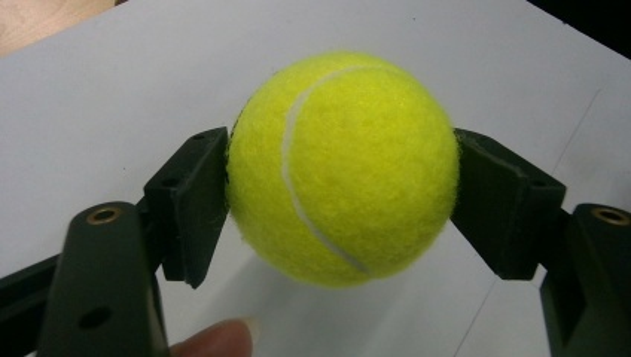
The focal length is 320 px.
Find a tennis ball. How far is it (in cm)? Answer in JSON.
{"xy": [343, 149], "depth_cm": 7.9}
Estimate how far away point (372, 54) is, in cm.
24.1
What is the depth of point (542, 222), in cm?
7.7
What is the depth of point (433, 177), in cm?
8.6
